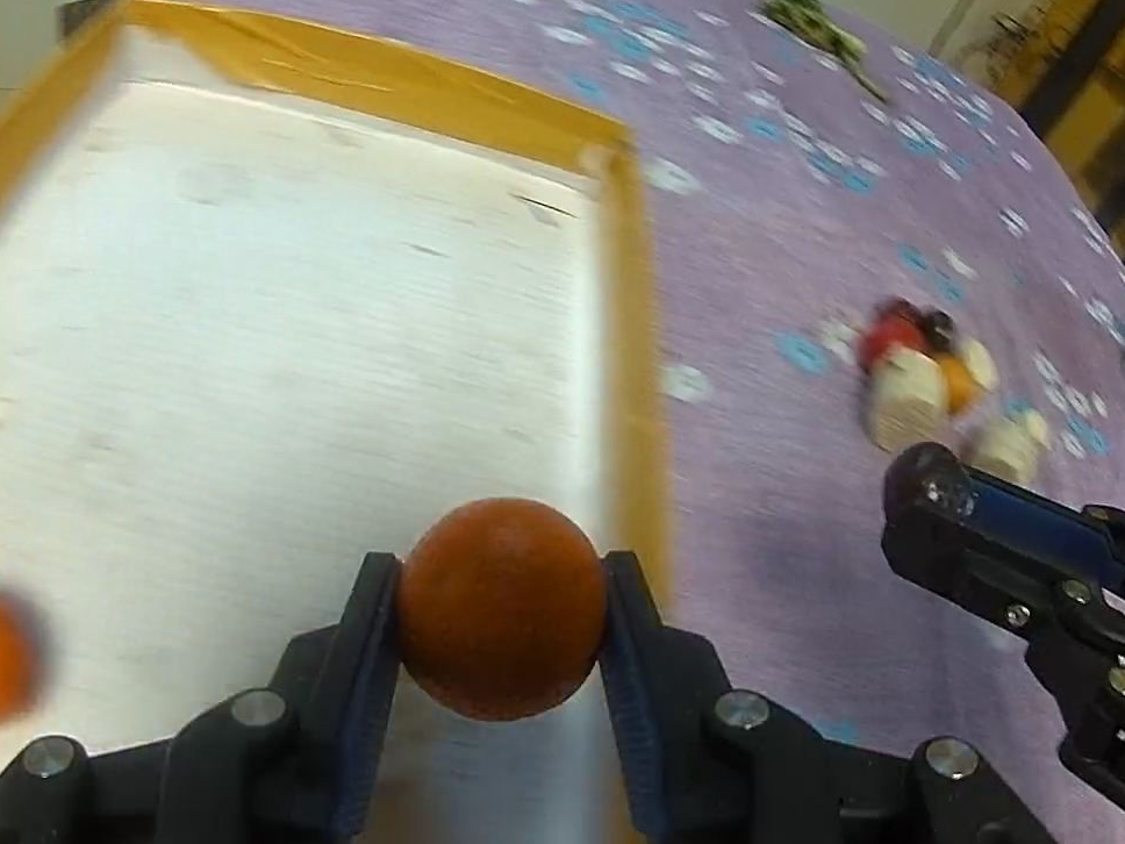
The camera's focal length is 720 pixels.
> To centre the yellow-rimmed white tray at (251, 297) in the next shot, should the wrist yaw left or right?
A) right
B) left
B) left
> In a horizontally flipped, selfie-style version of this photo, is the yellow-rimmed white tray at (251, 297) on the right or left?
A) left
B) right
B) right
